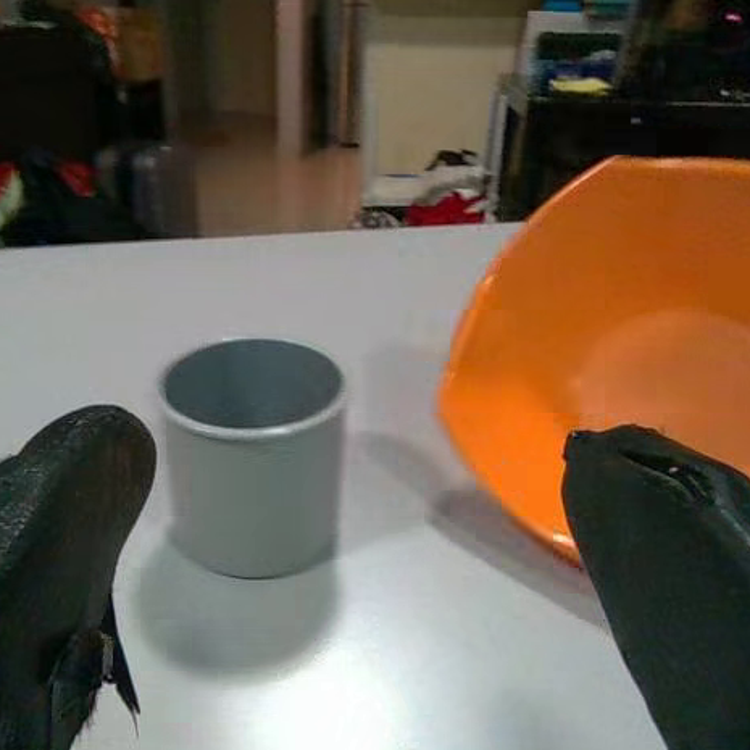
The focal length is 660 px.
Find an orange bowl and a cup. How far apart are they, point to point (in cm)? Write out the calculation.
Orange bowl: at (647, 302), depth: about 32.6 cm
Cup: at (254, 407), depth: about 31.2 cm
Gap across the image: about 20.0 cm
Depth gap = 32.6 - 31.2 = 1.4 cm
Total distance = sqrt(gap across the image^2 + depth gap^2) = sqrt(20.0^2 + 1.4^2) = 20.0 cm
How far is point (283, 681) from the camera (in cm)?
24.1
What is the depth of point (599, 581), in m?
0.089
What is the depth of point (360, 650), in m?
0.253
